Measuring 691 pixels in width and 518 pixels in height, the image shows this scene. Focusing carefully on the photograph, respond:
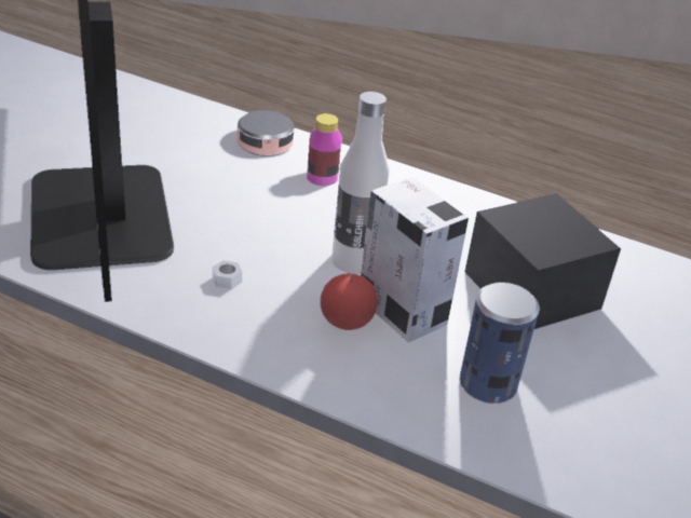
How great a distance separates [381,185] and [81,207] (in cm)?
40.3

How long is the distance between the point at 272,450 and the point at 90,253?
1097 mm

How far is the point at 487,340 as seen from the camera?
959 mm

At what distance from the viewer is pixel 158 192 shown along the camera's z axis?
1.267 m

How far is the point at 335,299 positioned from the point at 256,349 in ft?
0.342

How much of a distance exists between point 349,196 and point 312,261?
0.387 ft

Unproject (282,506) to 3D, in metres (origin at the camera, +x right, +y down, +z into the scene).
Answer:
(-0.136, 0.534, 2.016)

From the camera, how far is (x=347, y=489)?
2067 millimetres

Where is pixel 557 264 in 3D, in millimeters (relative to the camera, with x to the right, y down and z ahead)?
(244, 7, 1065)

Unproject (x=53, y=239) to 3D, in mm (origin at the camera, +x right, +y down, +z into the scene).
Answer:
(-360, -25, 1165)

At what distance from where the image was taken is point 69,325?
242.3 cm

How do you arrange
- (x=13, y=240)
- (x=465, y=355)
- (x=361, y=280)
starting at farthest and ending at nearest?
1. (x=13, y=240)
2. (x=361, y=280)
3. (x=465, y=355)

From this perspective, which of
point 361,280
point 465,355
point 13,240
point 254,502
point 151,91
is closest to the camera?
point 465,355

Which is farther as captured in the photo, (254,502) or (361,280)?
(254,502)

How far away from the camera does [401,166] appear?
4.588 feet

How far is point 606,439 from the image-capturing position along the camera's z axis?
0.981 metres

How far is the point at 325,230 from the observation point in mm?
1248

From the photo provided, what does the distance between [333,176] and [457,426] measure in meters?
0.479

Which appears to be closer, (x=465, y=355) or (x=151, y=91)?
(x=465, y=355)

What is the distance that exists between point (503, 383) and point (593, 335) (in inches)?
7.47

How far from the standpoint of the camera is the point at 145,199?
125.2cm

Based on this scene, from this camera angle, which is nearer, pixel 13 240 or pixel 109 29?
pixel 109 29

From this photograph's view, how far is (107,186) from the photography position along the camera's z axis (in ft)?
3.847
